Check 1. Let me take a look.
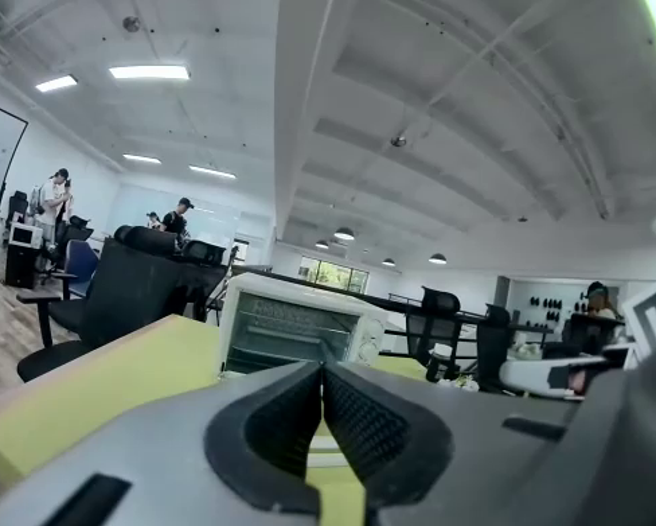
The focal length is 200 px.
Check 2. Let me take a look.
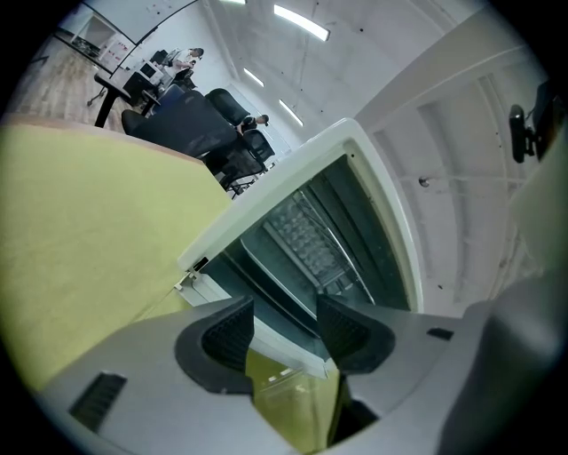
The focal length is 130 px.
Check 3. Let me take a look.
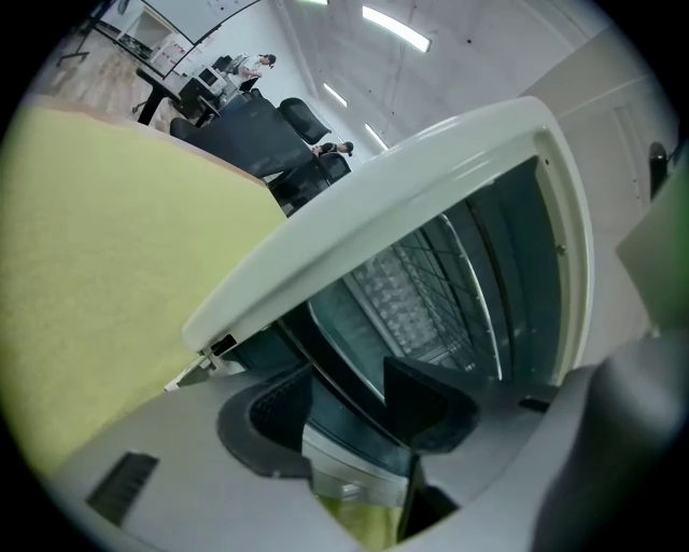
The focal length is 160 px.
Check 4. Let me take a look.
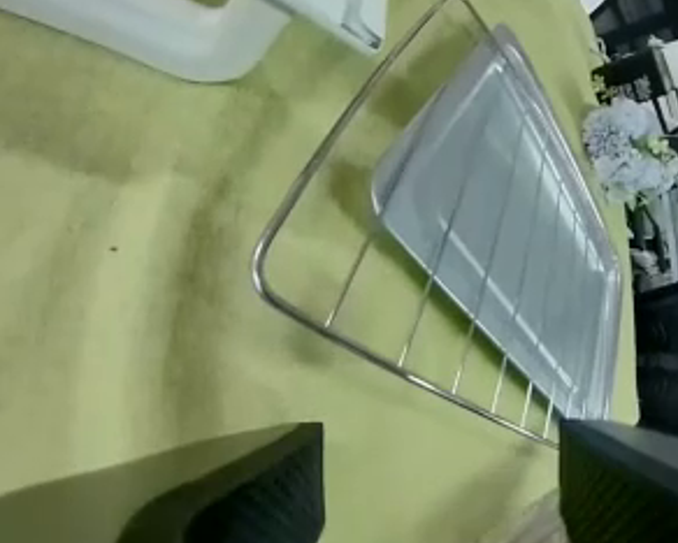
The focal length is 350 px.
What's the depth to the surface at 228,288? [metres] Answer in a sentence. Along the camera's viewing axis, the surface at 228,288 is 0.11 m out.
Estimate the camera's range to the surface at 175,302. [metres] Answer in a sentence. The estimated depth of the surface at 175,302 from the camera is 0.10 m.
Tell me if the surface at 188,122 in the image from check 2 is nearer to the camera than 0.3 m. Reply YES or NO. NO.
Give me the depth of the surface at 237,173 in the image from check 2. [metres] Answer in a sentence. Measured from the camera, the surface at 237,173 in the image from check 2 is 1.26 m away.
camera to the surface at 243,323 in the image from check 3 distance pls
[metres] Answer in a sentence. Relative to the camera, the surface at 243,323 in the image from check 3 sits at a depth of 0.07 m.
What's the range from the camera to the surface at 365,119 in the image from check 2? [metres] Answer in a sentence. In camera coordinates, the surface at 365,119 in the image from check 2 has a depth of 1.08 m.
